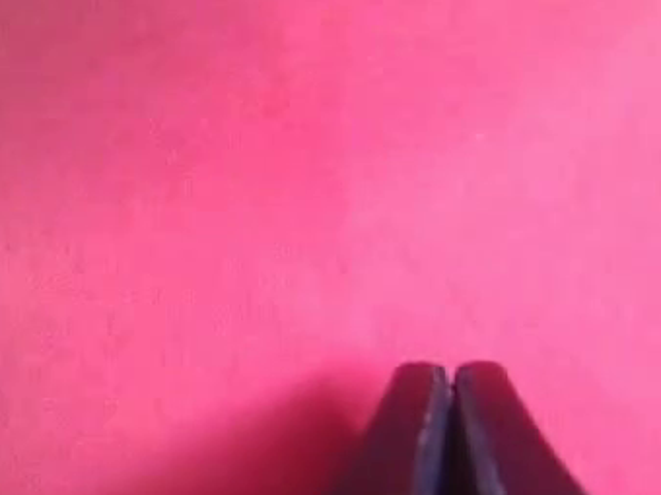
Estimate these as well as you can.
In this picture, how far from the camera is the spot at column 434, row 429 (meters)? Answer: ~0.100 meters.
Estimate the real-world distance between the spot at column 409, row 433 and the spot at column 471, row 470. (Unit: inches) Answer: ~0.3 inches.
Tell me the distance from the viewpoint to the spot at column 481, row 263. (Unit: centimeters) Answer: ~14.4 centimeters.
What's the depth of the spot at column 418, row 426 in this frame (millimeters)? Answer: ~100 millimeters.
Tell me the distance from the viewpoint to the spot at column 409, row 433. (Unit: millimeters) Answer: ~98 millimeters.
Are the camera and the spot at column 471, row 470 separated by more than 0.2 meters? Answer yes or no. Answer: No.
